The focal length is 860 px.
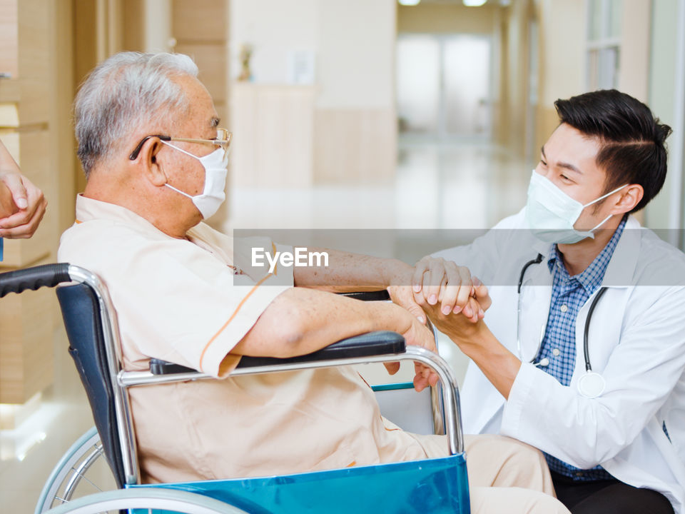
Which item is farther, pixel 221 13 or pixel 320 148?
pixel 320 148

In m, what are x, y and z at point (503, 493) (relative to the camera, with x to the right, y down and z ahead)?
(0.24, 0.35, 1.25)

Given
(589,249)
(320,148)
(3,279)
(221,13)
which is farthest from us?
(320,148)

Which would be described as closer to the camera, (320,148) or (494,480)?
(494,480)

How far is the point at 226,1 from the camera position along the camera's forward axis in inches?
215

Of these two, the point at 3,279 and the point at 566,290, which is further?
the point at 566,290

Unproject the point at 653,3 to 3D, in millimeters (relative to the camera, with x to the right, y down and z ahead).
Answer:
(2167, -1764, 5897)

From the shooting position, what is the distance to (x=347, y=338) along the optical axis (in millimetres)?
1135

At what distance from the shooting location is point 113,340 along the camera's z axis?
1111mm

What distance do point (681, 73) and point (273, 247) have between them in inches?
171

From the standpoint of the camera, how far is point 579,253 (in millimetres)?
1611

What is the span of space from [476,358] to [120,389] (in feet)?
1.86

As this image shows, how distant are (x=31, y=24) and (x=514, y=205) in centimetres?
563

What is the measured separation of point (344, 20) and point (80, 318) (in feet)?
32.5

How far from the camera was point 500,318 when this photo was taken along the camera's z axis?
5.54 ft

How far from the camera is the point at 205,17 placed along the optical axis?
5524 mm

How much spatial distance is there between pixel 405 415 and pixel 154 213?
24.6 inches

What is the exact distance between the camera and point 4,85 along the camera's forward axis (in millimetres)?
2413

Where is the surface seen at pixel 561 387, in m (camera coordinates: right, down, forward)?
(0.35, 0.21, 1.34)

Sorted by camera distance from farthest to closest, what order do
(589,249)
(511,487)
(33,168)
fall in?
1. (33,168)
2. (589,249)
3. (511,487)

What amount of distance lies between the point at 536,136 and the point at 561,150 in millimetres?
11684

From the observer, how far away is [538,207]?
62.5 inches

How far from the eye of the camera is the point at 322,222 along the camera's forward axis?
6892mm
